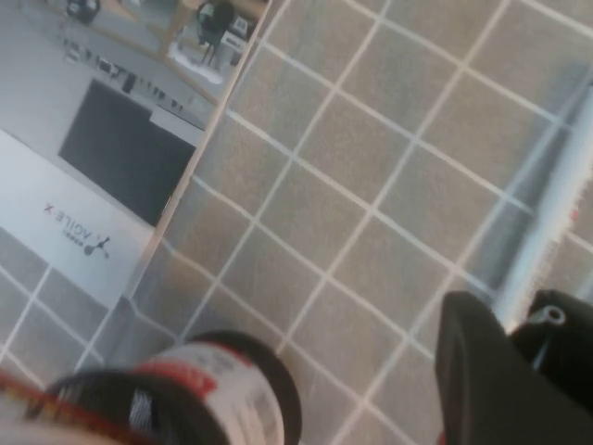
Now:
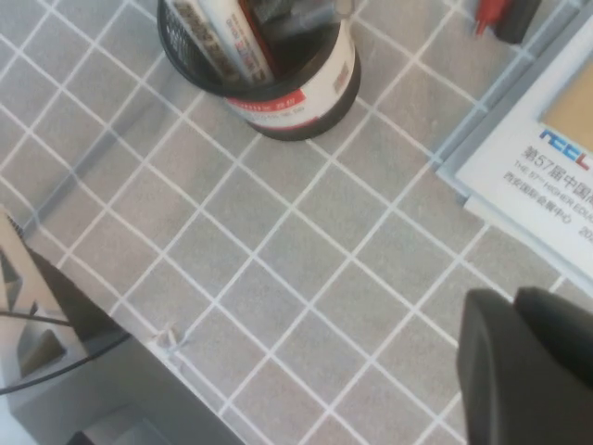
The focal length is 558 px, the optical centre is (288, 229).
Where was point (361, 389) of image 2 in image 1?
out of view
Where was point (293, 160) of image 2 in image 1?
out of view
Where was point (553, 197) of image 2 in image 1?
out of view
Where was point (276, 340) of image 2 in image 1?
out of view
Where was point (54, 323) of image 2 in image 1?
out of view
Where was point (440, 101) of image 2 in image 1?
out of view
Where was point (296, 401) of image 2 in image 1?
out of view
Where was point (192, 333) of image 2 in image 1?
out of view
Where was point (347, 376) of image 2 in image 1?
out of view
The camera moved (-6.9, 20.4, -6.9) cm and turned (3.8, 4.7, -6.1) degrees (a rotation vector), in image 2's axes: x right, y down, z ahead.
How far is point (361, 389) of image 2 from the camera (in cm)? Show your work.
Match in image 1: out of view, so can't triangulate
Depth by eye ~ 32.6 cm
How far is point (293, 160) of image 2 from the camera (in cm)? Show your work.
Match in image 1: out of view, so can't triangulate
Depth by eye ~ 34.8 cm
